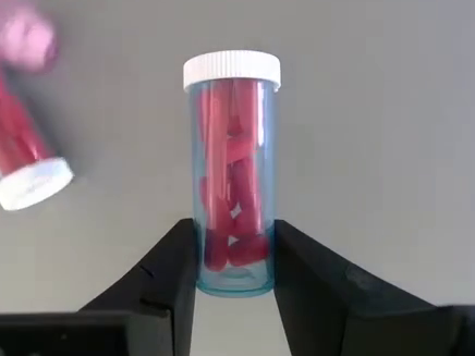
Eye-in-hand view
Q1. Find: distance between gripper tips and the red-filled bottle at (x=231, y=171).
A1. ~1.1 inches

